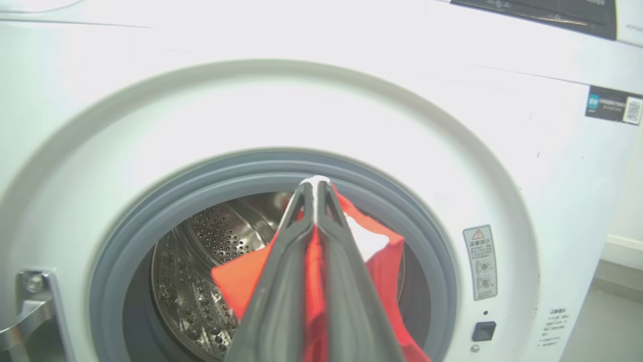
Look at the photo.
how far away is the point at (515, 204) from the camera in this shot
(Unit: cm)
21.0 centimeters
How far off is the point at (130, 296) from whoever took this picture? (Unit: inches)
8.5 inches
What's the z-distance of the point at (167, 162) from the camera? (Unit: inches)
7.3 inches
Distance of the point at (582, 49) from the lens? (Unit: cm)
18.7 centimeters
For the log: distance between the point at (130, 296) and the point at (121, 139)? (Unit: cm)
14.2 centimeters
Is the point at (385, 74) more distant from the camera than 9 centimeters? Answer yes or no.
yes
